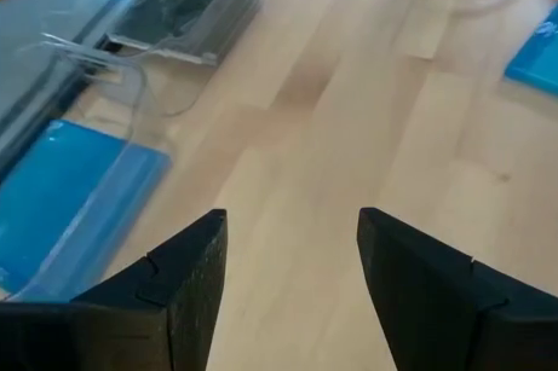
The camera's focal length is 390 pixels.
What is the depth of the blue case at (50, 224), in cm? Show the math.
Real span: about 17.9 cm
Opposite edges: (7, 290), (110, 136)
Apparent span = sqrt((110 - 7)^2 + (290 - 136)^2) = 185 px
Depth = focal length * real span / apparent span = 390 * 17.9 / 185 = 37.7 cm
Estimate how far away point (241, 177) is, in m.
0.40
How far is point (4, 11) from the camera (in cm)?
238.7
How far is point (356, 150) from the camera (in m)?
0.39
